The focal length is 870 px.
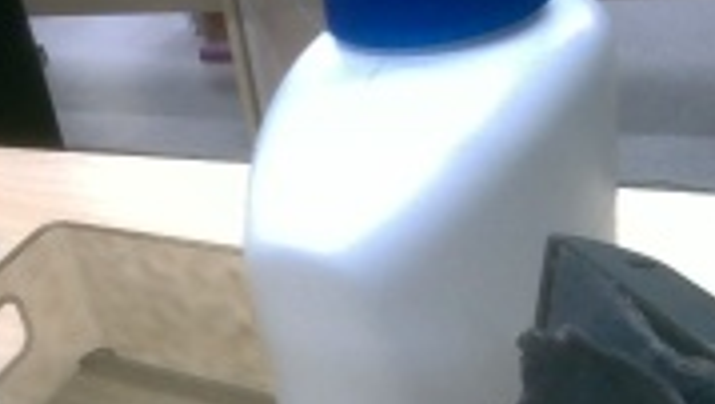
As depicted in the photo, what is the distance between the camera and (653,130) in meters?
1.834

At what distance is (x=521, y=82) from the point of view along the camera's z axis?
137 millimetres

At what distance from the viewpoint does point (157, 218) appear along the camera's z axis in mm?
522

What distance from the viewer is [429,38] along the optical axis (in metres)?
0.138

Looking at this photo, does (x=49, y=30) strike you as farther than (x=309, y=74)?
Yes

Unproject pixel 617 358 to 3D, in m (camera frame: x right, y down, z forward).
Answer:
(0.024, 0.015, 0.089)

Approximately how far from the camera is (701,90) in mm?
1943

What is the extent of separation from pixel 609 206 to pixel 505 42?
0.133ft

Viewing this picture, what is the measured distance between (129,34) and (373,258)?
2817mm

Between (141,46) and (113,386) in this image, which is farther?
(141,46)

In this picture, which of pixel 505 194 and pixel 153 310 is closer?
pixel 505 194

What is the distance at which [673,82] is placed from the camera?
1997 millimetres

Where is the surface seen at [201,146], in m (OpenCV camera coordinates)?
(-0.369, -0.132, 2.025)

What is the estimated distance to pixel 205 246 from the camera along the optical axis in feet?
1.167

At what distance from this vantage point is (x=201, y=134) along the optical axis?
6.825 feet

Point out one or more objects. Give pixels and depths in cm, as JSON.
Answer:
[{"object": "bottle", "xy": [433, 330], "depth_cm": 13.2}]

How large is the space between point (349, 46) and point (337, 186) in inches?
1.18
